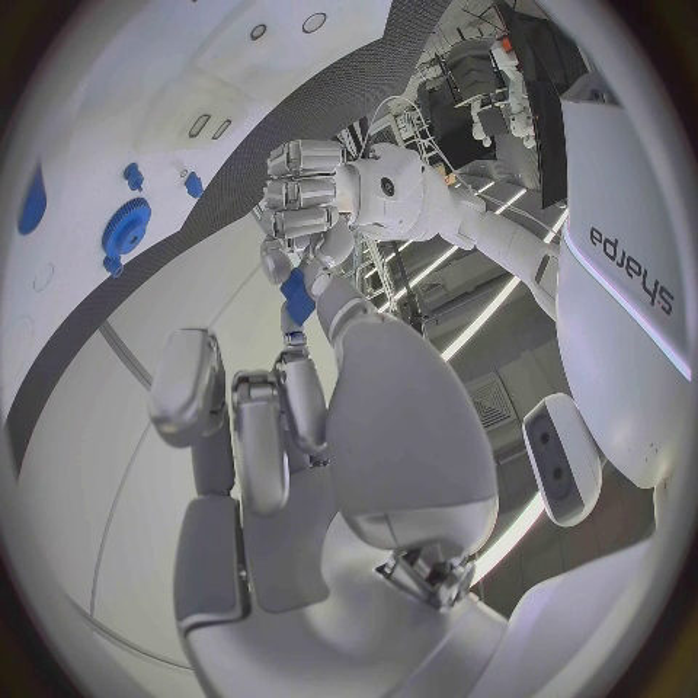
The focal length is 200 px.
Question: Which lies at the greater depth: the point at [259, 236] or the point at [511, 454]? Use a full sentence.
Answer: Between the point at [259, 236] and the point at [511, 454], the object deeper in the scene is the point at [511, 454].

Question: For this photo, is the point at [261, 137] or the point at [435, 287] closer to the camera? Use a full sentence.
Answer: In the depth comparison of the point at [261, 137] and the point at [435, 287], the closer one is the point at [261, 137].

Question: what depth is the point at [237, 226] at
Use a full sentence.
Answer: The camera is separated from the point at [237, 226] by 1.059 m.

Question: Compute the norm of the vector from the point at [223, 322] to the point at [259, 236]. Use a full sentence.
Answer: Measured in 3D, the distance from the point at [223, 322] to the point at [259, 236] is 0.507 m.

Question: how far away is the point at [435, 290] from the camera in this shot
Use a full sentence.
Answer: In this image, the depth of the point at [435, 290] is roughly 3.450 m.

